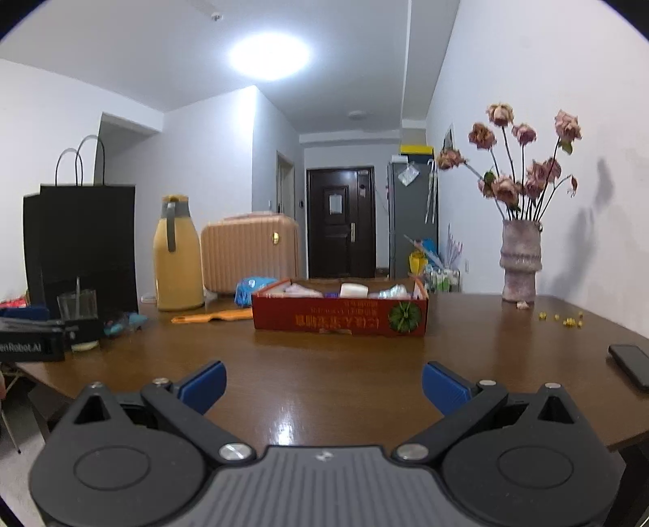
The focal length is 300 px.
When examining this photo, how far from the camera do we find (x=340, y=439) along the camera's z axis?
24.7 centimetres

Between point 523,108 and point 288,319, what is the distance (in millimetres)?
1227

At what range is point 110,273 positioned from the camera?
53.6 cm

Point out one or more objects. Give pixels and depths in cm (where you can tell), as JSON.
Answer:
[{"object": "blue soft packet", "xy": [254, 289]}, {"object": "phone", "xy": [631, 365]}, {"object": "shallow red cardboard box", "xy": [341, 320], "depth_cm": 53.1}, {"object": "orange strap", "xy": [211, 316], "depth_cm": 65.4}, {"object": "white block", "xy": [354, 290]}]

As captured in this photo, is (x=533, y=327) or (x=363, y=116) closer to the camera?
(x=533, y=327)

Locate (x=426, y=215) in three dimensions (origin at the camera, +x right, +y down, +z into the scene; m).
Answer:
(1.122, -0.858, 3.146)

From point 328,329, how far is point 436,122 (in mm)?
3066

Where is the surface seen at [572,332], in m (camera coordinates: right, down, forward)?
(0.503, 0.081, 0.459)

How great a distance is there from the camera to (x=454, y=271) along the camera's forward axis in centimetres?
221.7

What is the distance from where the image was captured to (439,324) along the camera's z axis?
1.890 feet

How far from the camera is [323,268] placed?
5.221m

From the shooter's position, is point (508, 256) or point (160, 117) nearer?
point (508, 256)

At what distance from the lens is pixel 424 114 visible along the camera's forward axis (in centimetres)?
325.5

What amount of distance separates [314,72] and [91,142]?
2434 mm

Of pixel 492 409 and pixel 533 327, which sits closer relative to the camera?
pixel 492 409

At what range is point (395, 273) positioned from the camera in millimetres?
3339

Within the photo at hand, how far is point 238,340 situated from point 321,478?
0.492 metres

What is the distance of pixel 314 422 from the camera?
276 millimetres
